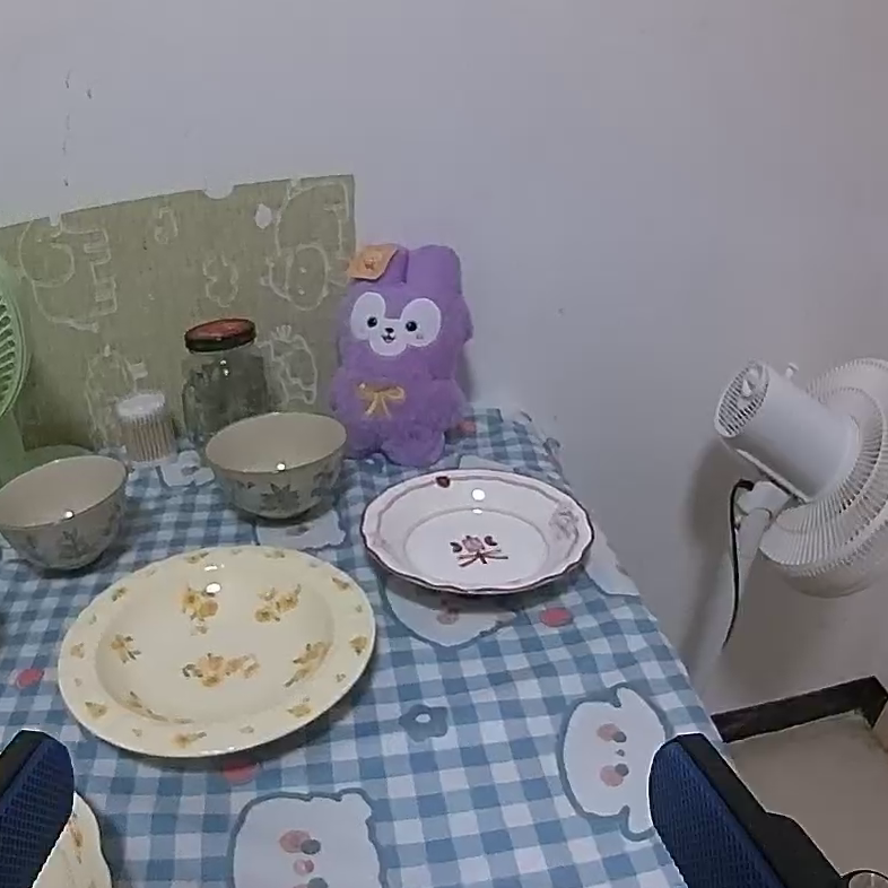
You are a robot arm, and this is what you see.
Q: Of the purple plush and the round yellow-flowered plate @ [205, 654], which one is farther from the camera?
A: purple plush
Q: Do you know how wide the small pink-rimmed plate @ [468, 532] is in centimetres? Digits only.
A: 17.6
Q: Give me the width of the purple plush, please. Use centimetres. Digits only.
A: 11.7
